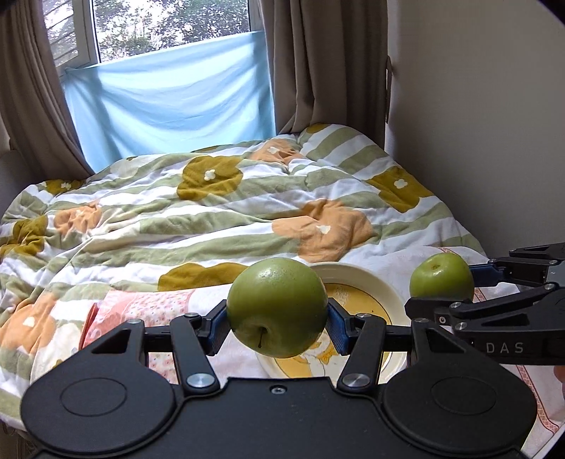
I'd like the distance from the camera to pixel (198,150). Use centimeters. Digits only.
120.7
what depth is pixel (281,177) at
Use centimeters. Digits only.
85.7
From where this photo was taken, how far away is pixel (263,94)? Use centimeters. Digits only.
126.1
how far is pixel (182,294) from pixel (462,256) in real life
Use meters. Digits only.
0.492
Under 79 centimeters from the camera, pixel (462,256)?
yes
